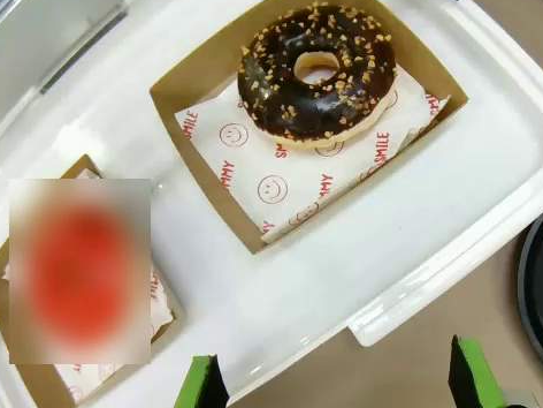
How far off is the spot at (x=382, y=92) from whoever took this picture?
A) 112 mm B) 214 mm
B) 214 mm

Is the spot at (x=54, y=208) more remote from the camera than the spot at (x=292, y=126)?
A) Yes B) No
A) Yes

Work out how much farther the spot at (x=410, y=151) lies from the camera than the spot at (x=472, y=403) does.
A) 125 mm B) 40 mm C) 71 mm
A) 125 mm

